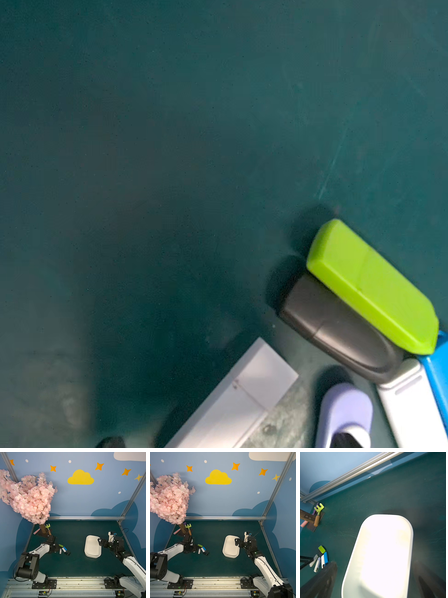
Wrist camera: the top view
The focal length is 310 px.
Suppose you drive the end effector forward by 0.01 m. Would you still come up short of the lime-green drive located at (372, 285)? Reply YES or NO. YES
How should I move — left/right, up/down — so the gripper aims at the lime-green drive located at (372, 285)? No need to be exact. 0.05 m to the right, then 0.03 m up
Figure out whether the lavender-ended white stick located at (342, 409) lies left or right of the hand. right
